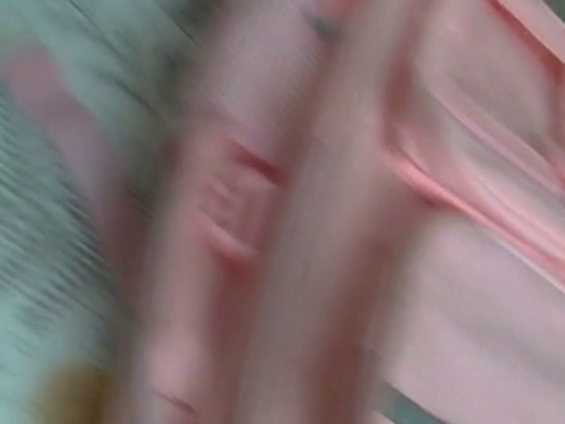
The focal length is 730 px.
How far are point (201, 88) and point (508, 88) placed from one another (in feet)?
0.481

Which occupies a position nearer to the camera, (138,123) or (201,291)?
(201,291)

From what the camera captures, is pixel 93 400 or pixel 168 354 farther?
pixel 93 400

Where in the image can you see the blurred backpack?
(406, 398)

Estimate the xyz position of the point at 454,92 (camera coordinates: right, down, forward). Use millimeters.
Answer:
(69, -48, 314)

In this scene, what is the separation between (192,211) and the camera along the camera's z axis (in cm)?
26.4

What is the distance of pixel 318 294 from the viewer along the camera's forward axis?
245 millimetres

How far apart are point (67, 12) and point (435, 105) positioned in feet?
0.524

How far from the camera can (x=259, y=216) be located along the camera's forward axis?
0.268m

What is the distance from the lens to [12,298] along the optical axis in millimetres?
261

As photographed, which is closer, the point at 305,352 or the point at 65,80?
the point at 305,352

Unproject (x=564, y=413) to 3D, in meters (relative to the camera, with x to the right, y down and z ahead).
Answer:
(0.100, 0.072, 0.266)

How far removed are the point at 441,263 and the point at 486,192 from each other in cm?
4.3

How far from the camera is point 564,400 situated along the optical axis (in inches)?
10.56

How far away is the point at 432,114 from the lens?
29.2 centimetres

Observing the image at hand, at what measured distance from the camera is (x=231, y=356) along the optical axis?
23.5 cm

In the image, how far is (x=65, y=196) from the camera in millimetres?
289
